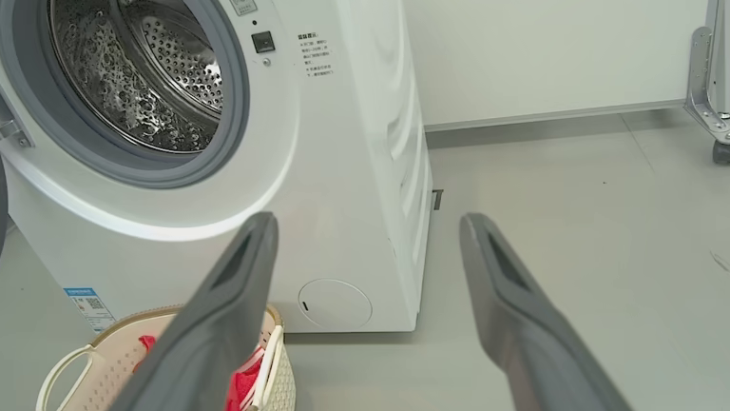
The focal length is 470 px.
Point 101,0 lies at roughly 0.70 m from the camera.
The camera sees point 86,223 at a depth of 0.63 m.
Point 208,312 has a depth from the camera of 0.08 m.
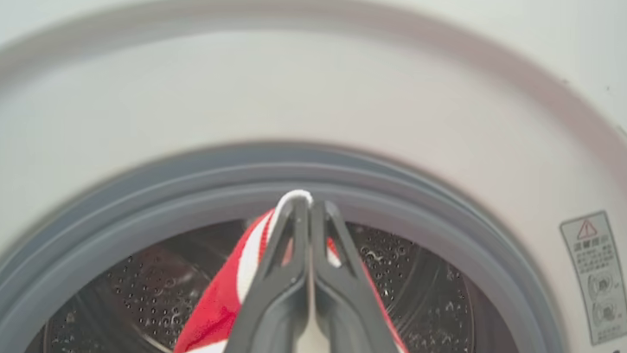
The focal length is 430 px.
Point 43,279 lies at roughly 0.16 m from the camera.
The camera sees point 560,2 at a depth of 0.15 m.
Point 64,253 has a depth from the camera of 0.16 m.
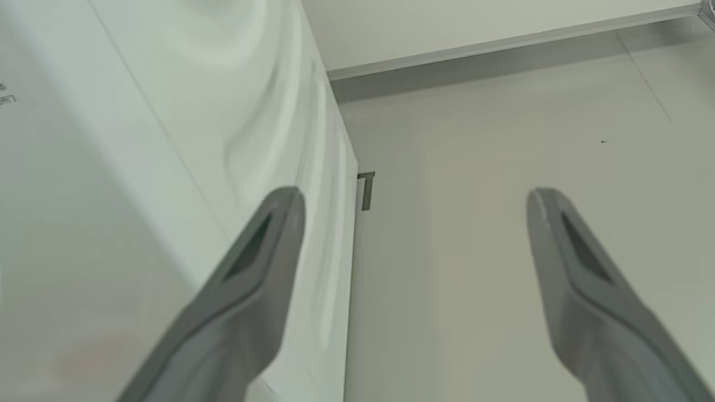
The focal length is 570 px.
Point 353,359 lies at roughly 0.59 m from the camera.
The camera sees point 483,392 at a depth of 0.52 m.
Point 683,80 has a depth from the camera of 0.77 m.
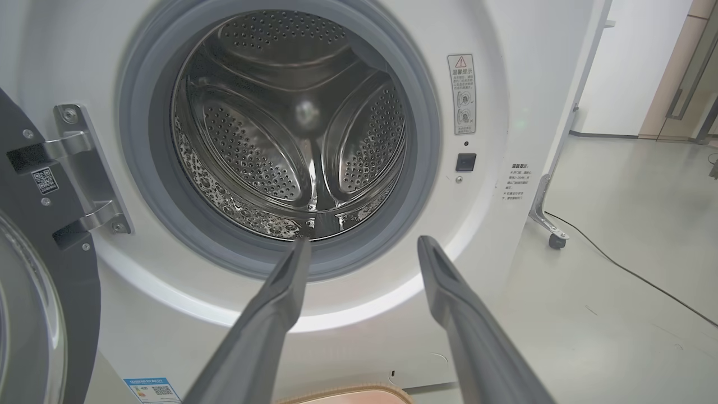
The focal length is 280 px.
Point 88,84 lies at roughly 0.22 m from the camera.
The camera sees point 495,240 at a depth of 0.33 m.
Point 395,58 has a depth from the camera of 0.24 m.
